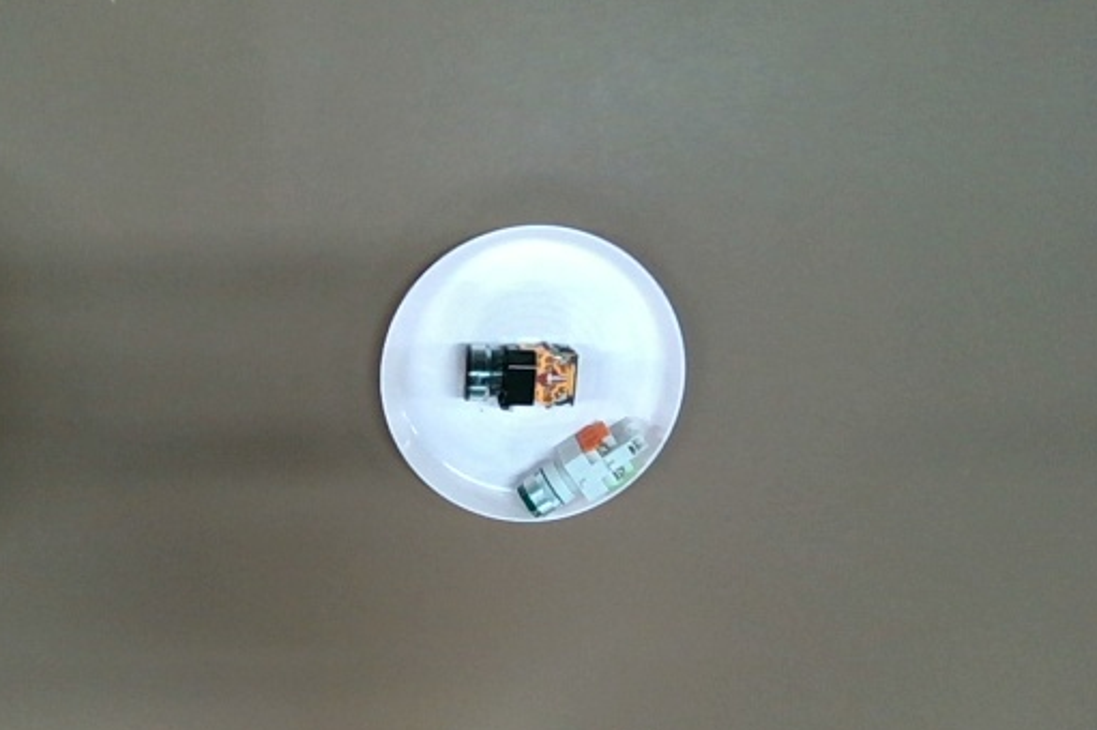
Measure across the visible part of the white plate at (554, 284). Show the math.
True span ≈ 18.5 cm
Opposite edges: (420, 477), (641, 266)
Apparent span = √((641 − 420)² + (477 − 266)²) = 306 px
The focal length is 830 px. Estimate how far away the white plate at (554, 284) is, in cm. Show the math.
Distance from the camera = focal length × true span ÷ apparent span = 830 × 18.5 ÷ 306 = 50.2 cm
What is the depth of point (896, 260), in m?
0.494
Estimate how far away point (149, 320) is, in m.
0.514
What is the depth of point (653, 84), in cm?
46.5
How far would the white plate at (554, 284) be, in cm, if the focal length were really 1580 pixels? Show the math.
Distance from the camera = focal length × true span ÷ apparent span = 1580 × 18.5 ÷ 306 = 95.5 cm
